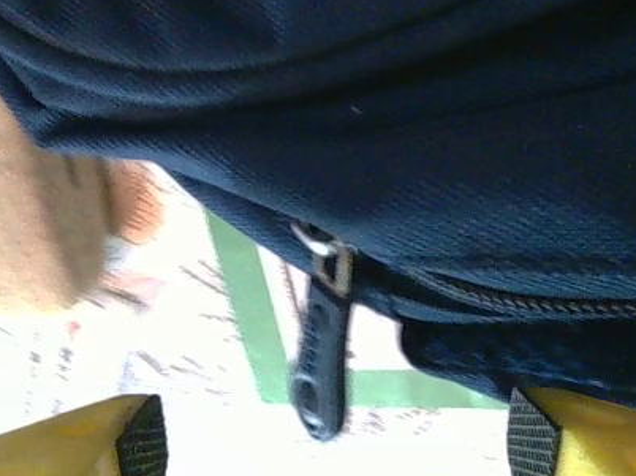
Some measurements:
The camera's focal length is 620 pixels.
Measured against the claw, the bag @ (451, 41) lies right.
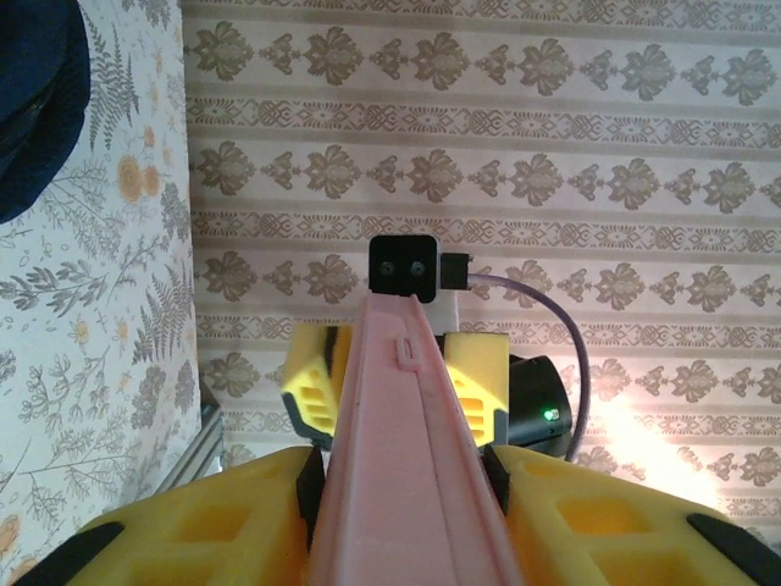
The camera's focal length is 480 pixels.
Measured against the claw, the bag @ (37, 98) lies left.
